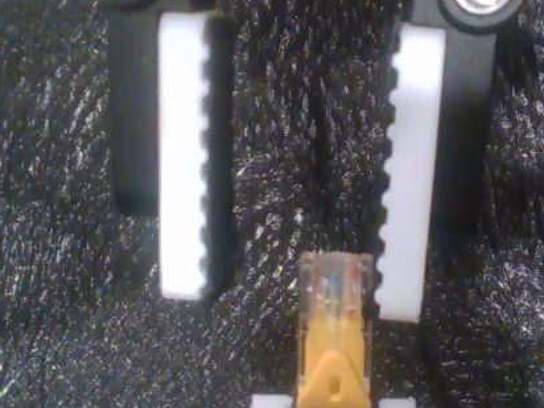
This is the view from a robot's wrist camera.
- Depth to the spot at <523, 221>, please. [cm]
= 35.2
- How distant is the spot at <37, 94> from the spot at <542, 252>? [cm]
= 25.5
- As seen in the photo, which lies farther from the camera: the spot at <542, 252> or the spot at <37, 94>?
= spot at <37, 94>
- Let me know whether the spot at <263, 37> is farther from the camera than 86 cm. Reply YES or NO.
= NO
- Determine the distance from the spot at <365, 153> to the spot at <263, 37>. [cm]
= 7.6
